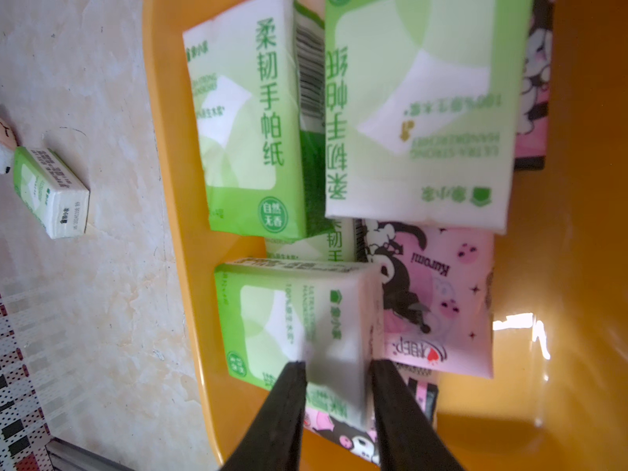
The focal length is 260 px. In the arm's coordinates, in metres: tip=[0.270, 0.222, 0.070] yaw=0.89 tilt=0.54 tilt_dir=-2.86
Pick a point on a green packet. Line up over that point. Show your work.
Green packet: at (282, 318)
Going straight down, the gripper lands at: (334, 383)
Error right in the image ~ -0.023 m
Error up in the image ~ 0.017 m
Image right, in the arm's axes = (cos(yaw), sin(yaw)) = (cos(0.89), sin(0.89)) = (0.629, 0.777)
Image up, in the arm's axes = (-sin(yaw), cos(yaw)) = (-0.777, 0.629)
Move = error right * image right + error up * image up = -0.023 * (0.629, 0.777) + 0.017 * (-0.777, 0.629) = (-0.028, -0.007) m
Target = tip + move = (0.270, 0.222) + (-0.028, -0.007) = (0.242, 0.215) m
Distance to move = sqrt((-0.028)**2 + (-0.007)**2) = 0.029 m
Already lined up (within 0.02 m)? 0.029 >= 0.02, so no
